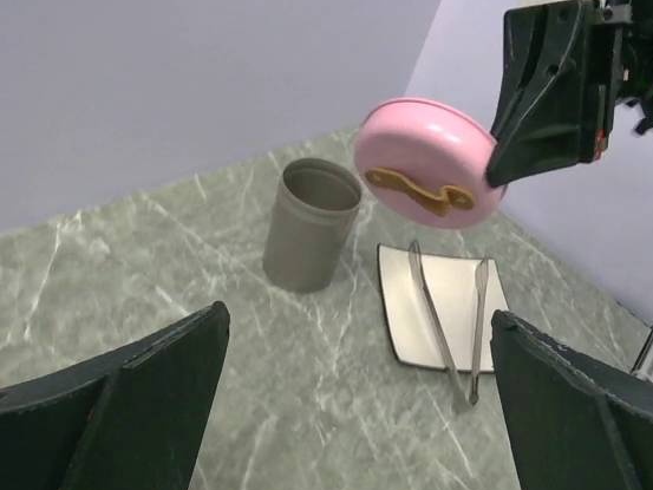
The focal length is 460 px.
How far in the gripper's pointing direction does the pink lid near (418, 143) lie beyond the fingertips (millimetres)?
153 millimeters
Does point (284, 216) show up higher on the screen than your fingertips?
yes
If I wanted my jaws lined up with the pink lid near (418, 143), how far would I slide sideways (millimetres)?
29 millimeters to the right
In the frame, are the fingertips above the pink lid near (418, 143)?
no
